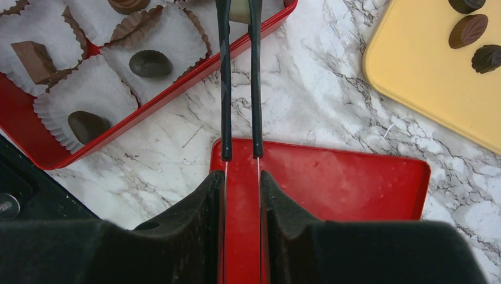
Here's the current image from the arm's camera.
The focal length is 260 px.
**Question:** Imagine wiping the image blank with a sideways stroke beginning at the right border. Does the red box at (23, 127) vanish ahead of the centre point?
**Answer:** no

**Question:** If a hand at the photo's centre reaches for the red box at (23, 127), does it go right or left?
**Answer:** left

